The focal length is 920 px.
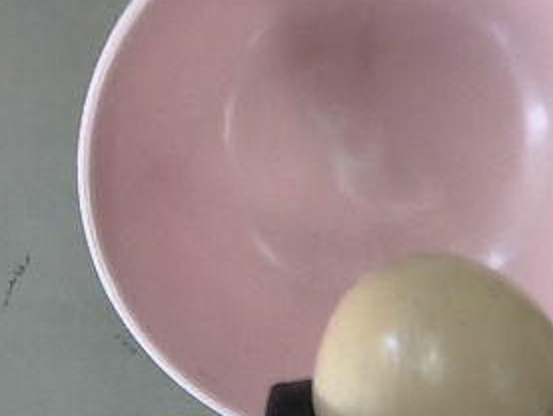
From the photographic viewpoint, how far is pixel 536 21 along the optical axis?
0.215 meters

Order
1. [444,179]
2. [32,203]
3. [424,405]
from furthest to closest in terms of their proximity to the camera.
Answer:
[32,203] > [444,179] > [424,405]

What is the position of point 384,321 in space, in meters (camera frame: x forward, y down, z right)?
(0.153, 0.018, 0.018)

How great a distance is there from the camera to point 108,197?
0.217 m

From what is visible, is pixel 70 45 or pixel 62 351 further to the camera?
pixel 62 351

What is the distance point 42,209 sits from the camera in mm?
271

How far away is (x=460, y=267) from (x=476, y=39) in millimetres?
97

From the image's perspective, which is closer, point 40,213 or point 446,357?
point 446,357

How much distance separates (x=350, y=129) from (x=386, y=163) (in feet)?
0.045

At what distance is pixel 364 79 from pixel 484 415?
0.397ft

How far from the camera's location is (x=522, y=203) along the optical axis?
0.800ft

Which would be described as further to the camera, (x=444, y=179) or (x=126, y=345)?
(x=126, y=345)

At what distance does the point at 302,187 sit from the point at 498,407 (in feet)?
0.387

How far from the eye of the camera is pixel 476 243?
251mm

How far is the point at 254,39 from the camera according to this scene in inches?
9.29

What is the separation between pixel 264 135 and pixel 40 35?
2.63 inches

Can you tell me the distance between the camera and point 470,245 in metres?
0.252

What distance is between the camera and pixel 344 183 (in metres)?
0.253

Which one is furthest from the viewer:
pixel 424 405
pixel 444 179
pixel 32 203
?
pixel 32 203

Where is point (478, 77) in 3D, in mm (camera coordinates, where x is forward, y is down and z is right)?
(240, -35, 54)

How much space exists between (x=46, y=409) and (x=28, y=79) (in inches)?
3.90

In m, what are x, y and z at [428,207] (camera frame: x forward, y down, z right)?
(0.253, 0.000, 0.042)

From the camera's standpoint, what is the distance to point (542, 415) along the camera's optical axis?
14.5 cm
